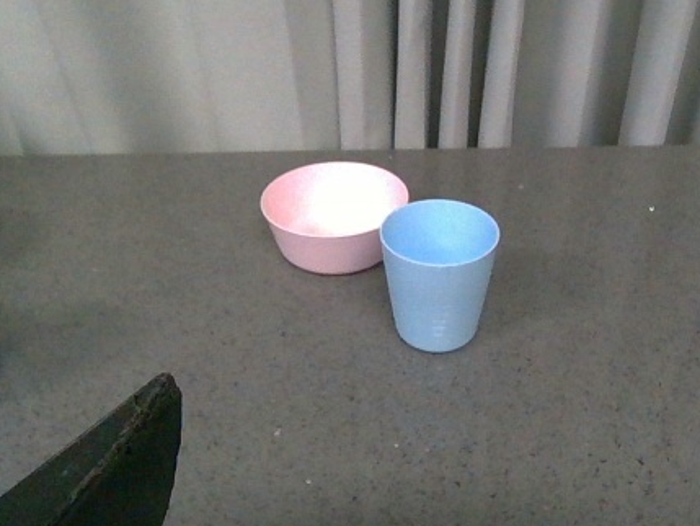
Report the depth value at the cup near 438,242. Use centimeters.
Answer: Approx. 45.5cm
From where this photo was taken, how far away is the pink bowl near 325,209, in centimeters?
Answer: Approx. 57.7cm
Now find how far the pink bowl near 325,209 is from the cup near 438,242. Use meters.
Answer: Approx. 0.155m
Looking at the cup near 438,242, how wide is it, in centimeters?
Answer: Approx. 6.5cm
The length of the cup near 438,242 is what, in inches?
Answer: Approx. 4.1in
